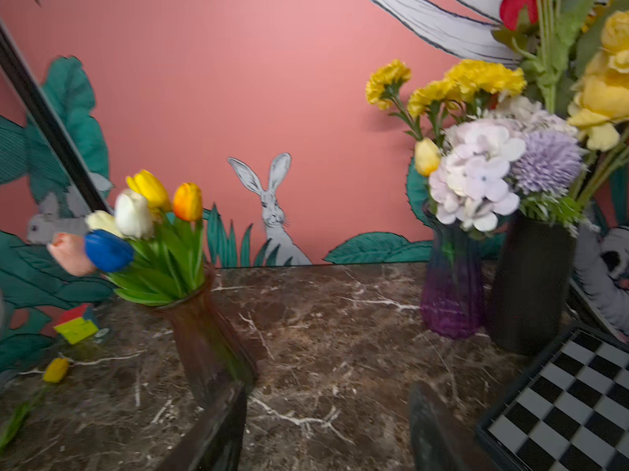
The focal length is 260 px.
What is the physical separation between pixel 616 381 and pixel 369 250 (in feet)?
1.575

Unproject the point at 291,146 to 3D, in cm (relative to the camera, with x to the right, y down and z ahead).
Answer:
(-5.3, -19.6, 63.6)

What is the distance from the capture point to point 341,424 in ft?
1.225

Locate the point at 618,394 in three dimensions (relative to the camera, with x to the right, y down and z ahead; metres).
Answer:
(0.368, 0.179, 0.299)

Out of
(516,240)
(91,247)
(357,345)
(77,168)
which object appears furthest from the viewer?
(77,168)

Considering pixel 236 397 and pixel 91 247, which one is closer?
pixel 236 397

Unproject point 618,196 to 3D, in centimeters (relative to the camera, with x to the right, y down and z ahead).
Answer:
(52.6, -6.3, 43.5)

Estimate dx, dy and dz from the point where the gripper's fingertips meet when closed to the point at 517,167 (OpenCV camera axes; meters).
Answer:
(0.197, -0.116, 0.162)

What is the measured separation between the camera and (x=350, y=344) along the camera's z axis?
1.588 ft

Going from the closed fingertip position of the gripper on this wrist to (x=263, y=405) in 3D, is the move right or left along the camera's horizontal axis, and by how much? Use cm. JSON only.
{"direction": "left", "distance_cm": 8.4}

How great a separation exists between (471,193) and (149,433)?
55.5 centimetres

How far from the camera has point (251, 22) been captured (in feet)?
1.774

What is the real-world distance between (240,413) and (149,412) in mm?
498

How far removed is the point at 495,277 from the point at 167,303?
1.540 feet

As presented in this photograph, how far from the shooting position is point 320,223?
71.0 centimetres

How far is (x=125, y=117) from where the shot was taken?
2.263 ft

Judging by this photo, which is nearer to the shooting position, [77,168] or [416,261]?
[416,261]

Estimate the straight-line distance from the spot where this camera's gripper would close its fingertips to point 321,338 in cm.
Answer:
43.7

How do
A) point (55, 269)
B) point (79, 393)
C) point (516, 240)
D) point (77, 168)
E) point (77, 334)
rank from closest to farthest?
1. point (516, 240)
2. point (79, 393)
3. point (77, 334)
4. point (55, 269)
5. point (77, 168)

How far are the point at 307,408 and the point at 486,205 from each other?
0.363 m

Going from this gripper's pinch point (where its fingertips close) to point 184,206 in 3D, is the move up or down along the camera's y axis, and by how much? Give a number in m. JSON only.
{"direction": "up", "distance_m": 0.085}

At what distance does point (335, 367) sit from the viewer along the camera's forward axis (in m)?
0.451

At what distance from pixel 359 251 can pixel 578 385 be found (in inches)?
18.70

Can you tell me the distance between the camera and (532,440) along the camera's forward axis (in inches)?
11.07

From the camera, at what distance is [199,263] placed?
1.184ft

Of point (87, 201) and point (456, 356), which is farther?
point (87, 201)

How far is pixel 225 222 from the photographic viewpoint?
771mm
